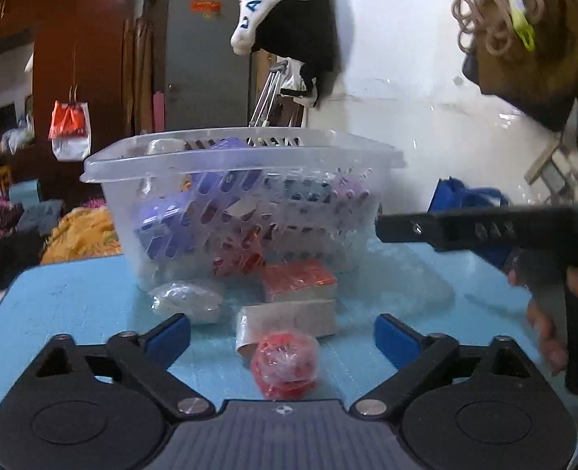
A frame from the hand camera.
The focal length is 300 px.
(1) Point to the light blue table. Write "skip" for anything that's not in the picture.
Solution: 72,293
(2) What distance is the pale box at 290,317 from the camera at? Roughly is fine. Say it as you would aloud. Write "skip" for anything that's not in the picture.
Solution: Twenty centimetres.
